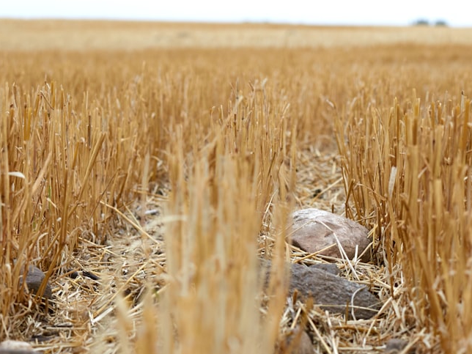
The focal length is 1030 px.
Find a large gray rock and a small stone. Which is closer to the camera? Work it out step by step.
Large gray rock: pixel (328, 290), depth ≈ 133.4 cm
Small stone: pixel (328, 234), depth ≈ 150.2 cm
Depths: 133.4 < 150.2
Closer: large gray rock
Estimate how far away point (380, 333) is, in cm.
128.9
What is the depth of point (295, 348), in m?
1.192
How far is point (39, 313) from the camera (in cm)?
132.4
